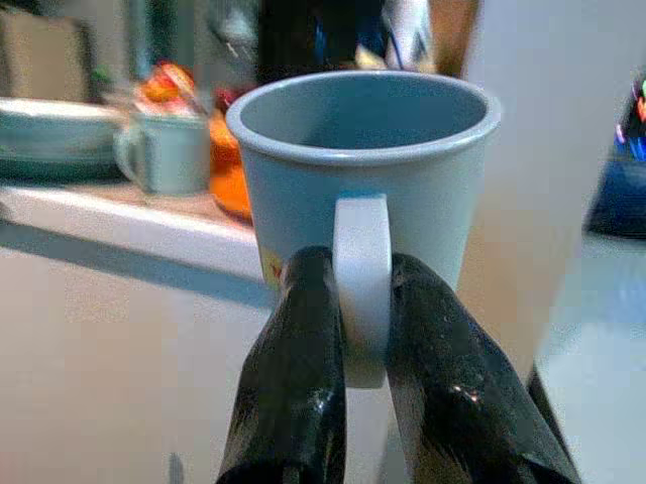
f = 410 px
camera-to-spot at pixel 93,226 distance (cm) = 38.9
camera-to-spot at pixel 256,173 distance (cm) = 11.4
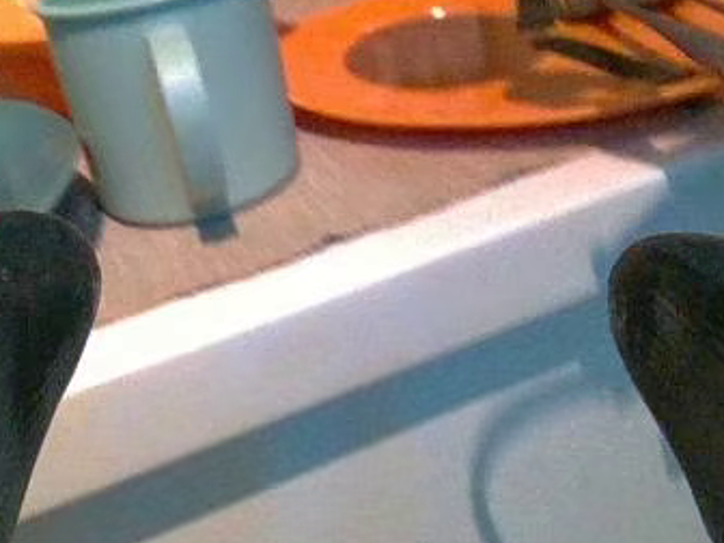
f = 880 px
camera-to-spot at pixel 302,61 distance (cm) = 39.3
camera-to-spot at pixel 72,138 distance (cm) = 28.8
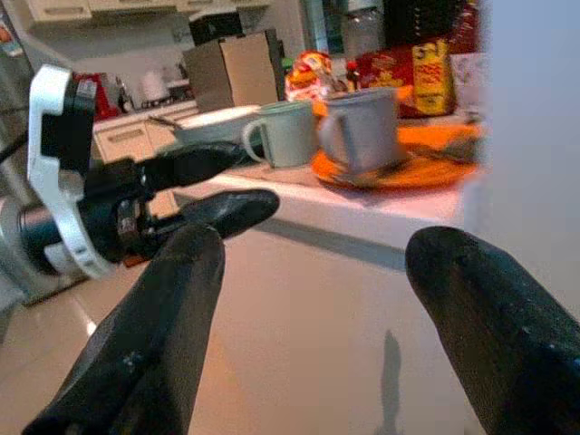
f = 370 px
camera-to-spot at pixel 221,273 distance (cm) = 10.2
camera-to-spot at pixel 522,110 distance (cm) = 21.7
